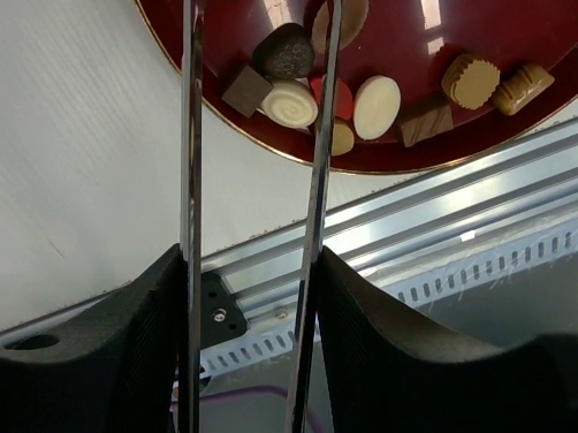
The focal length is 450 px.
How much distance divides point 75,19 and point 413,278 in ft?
1.01

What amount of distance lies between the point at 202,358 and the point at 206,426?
104 mm

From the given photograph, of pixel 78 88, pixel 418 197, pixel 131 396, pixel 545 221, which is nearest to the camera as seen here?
pixel 131 396

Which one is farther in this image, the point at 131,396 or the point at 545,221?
the point at 545,221

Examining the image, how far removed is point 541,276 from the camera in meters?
0.41

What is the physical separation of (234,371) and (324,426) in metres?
0.12

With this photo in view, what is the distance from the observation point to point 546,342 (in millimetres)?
36

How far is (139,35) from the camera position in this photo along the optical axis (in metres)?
0.24

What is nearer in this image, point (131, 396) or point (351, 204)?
point (131, 396)

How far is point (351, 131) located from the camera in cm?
27.5

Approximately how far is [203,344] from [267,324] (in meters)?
0.06

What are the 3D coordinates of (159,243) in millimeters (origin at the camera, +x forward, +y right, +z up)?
(323, -94, -20)

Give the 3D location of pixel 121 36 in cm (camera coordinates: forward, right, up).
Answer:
(23.8, -9.2, 9.9)

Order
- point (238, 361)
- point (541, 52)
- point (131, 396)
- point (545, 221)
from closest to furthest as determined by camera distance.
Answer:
point (131, 396), point (541, 52), point (545, 221), point (238, 361)

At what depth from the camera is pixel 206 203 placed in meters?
0.31

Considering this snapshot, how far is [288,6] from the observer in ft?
0.79

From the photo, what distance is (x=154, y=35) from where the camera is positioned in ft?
0.71

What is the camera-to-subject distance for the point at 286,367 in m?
0.42

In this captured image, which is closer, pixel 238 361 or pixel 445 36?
pixel 445 36

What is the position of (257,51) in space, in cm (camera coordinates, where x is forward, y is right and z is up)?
(25.0, -1.8, 9.3)

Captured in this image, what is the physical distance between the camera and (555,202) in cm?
36.0

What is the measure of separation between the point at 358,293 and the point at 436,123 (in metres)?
0.21

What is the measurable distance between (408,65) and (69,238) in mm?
251
